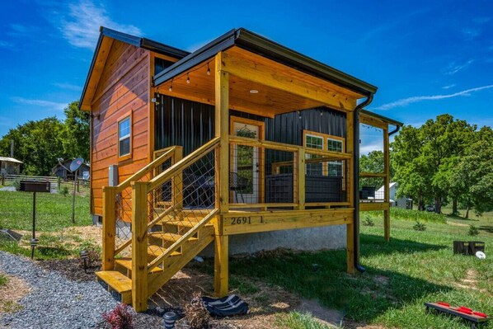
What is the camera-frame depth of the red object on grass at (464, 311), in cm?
401.6
